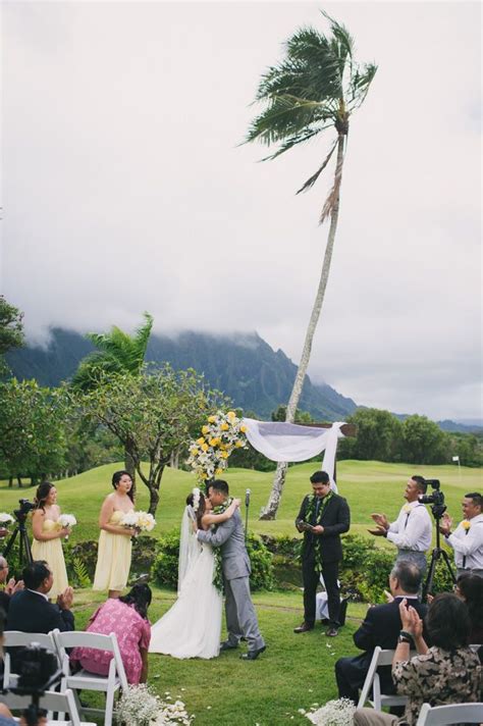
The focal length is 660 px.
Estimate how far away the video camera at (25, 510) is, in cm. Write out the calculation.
Edge pixels: (28, 499), (17, 521)
Actual size ~ 31.4 cm
Size in the image = sqrt((28 - 17)**2 + (521 - 499)**2) = 25 px
Distance = focal length * actual size / size in the image = 660 * 31.4 / 25 = 829.0 cm
